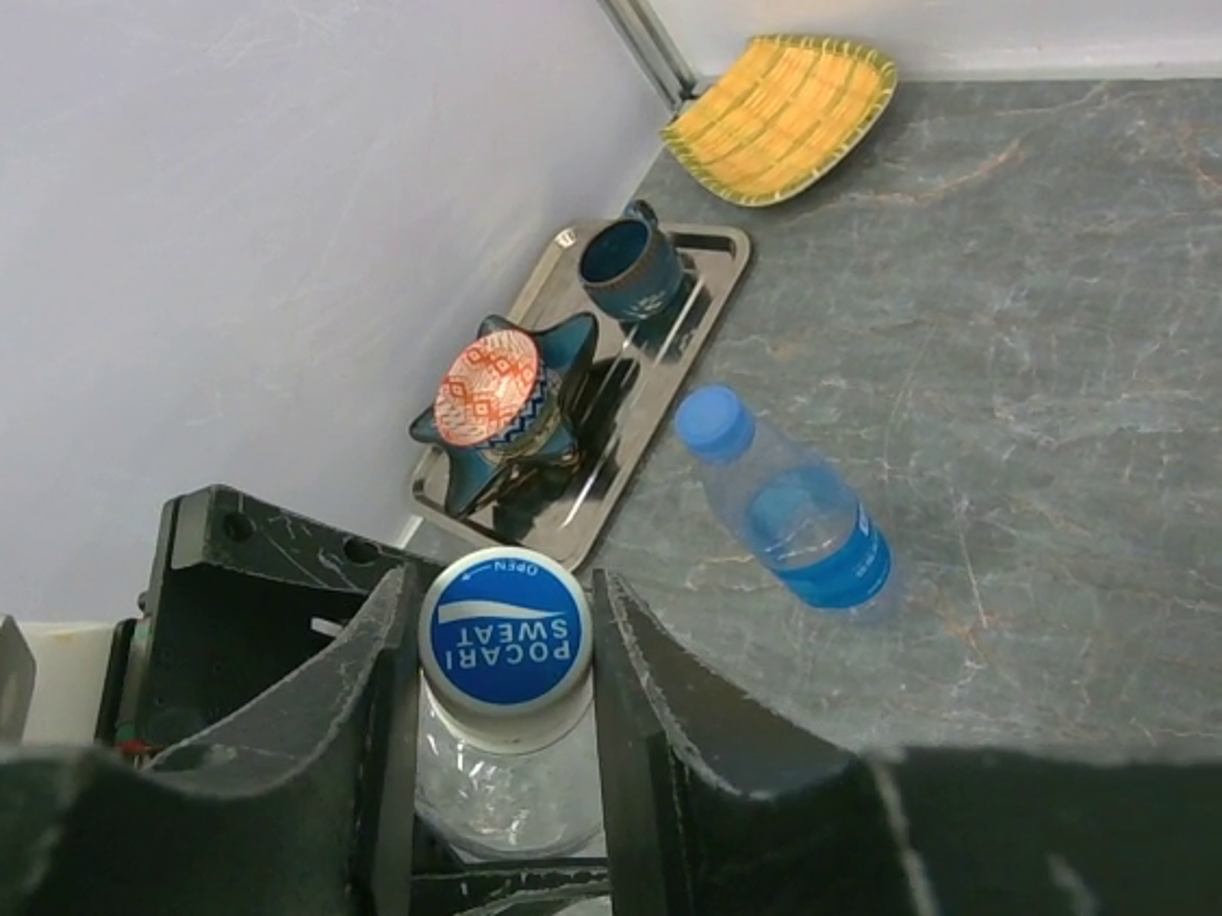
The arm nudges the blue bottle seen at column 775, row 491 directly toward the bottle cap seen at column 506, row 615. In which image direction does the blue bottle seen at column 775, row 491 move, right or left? Left
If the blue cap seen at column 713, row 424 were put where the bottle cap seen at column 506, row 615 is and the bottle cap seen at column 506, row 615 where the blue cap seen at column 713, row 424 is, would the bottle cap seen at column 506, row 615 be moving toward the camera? No
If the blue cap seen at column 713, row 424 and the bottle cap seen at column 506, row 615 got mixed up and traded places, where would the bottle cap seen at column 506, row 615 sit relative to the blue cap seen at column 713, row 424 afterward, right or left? Right
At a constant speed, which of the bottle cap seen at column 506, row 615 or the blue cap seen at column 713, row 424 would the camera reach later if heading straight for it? The blue cap
